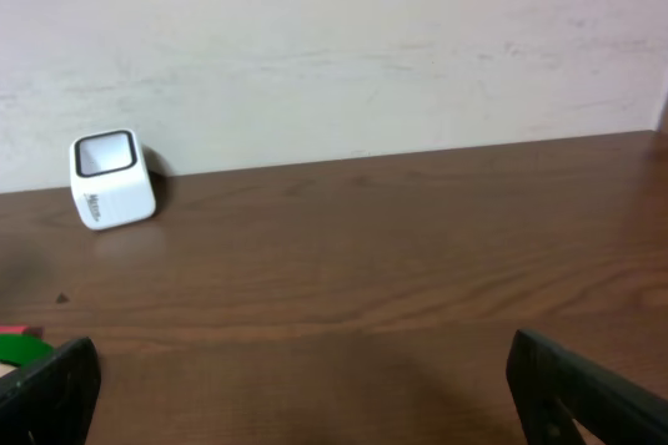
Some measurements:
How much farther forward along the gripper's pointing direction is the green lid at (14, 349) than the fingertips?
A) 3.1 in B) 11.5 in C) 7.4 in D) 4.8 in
D
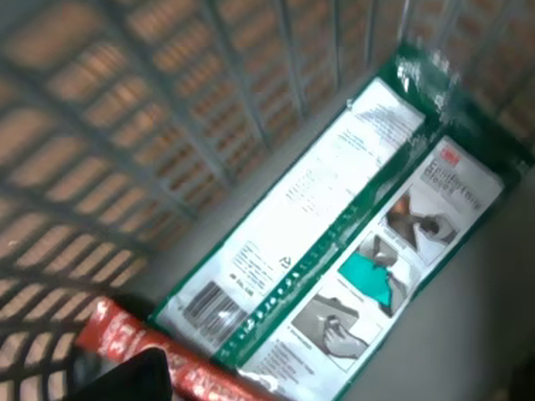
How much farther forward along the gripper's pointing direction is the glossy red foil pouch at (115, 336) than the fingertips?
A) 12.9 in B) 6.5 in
B
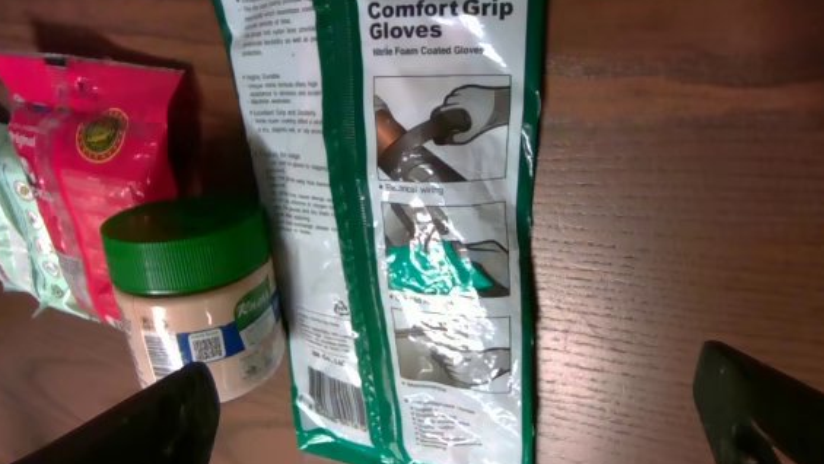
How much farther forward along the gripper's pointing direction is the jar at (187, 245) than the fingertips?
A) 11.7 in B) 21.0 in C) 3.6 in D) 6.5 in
C
